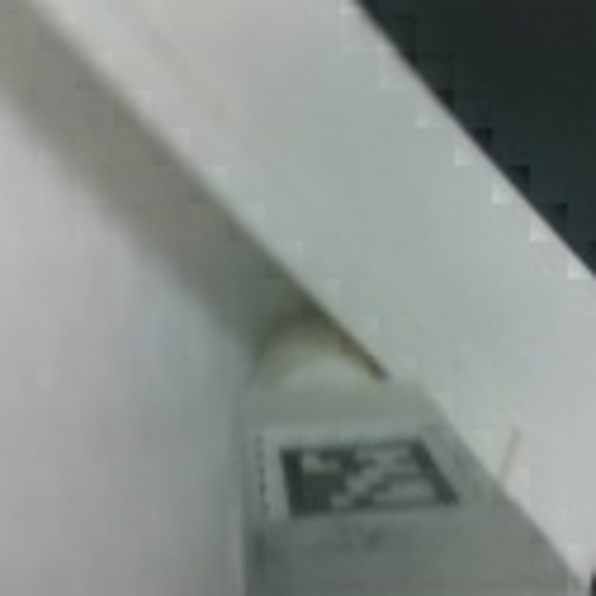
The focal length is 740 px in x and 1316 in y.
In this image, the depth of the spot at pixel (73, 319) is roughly 153 mm.
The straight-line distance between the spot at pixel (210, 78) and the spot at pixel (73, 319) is 47 mm.
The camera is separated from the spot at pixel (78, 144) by 150 mm.
